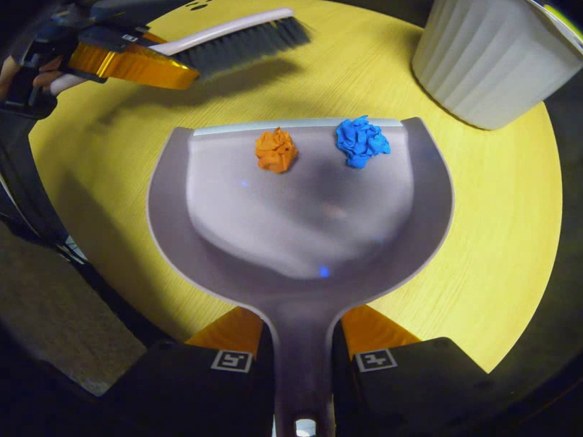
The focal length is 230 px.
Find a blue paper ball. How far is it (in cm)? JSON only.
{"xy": [362, 141], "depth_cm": 16.9}
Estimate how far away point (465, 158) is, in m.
0.207
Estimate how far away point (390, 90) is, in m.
0.238
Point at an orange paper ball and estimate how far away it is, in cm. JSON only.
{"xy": [275, 150], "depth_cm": 17.1}
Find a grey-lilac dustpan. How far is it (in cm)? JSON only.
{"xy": [299, 217], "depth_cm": 16.5}
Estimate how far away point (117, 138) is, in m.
0.228
